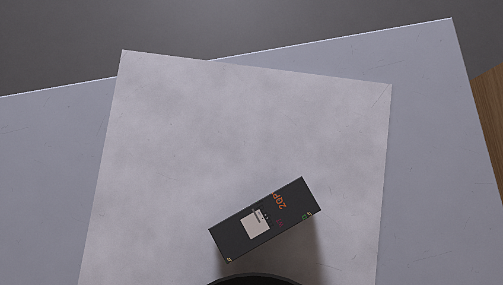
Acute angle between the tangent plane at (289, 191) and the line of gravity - 90°
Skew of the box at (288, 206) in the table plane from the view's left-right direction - 29°
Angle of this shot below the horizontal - 82°
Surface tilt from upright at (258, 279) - 28°
